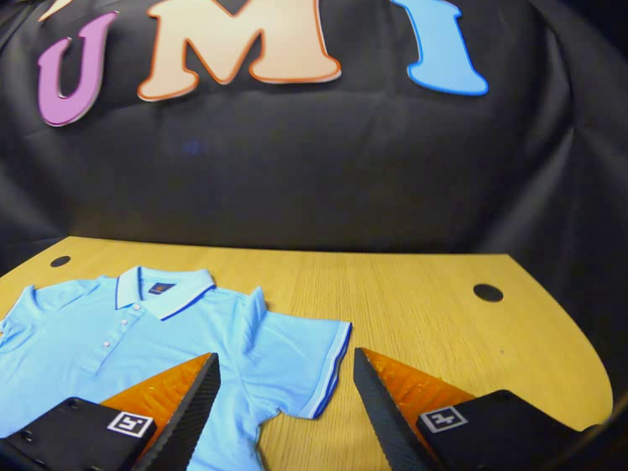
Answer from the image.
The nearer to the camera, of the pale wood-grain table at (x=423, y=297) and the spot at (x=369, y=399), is the spot at (x=369, y=399).
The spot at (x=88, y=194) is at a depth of 45.4 cm.
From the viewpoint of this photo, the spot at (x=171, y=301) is 34.7 cm away.
